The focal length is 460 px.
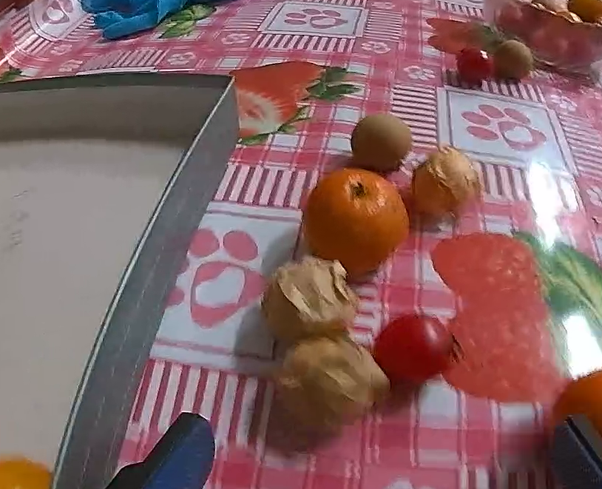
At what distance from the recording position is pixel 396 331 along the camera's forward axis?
0.13m

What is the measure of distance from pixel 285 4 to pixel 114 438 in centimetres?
34.7

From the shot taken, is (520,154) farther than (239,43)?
No

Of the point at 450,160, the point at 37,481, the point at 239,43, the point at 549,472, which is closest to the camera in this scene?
the point at 37,481

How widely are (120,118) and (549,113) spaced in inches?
9.66

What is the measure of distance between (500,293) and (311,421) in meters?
0.09

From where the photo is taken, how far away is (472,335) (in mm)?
149

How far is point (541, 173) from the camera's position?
0.20m

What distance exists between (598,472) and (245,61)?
0.28 metres

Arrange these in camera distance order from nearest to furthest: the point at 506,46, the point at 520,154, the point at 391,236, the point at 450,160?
the point at 391,236
the point at 450,160
the point at 520,154
the point at 506,46

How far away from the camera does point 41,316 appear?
15.6 cm

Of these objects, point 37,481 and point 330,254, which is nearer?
point 37,481

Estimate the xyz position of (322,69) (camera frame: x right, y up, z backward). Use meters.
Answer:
(0.010, 0.109, -0.269)

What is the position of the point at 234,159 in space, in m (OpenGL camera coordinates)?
(-0.032, 0.040, -0.213)

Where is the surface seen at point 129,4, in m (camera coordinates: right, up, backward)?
(-0.162, 0.215, -0.351)

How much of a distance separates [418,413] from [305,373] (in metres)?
0.04

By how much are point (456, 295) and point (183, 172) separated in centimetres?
10.8

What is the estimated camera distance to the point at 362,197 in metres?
0.15

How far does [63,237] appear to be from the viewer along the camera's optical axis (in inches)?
7.10

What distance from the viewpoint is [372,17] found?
329mm

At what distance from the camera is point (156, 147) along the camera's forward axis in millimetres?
215

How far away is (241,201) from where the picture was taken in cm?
19.4

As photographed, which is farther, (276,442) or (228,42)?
(228,42)
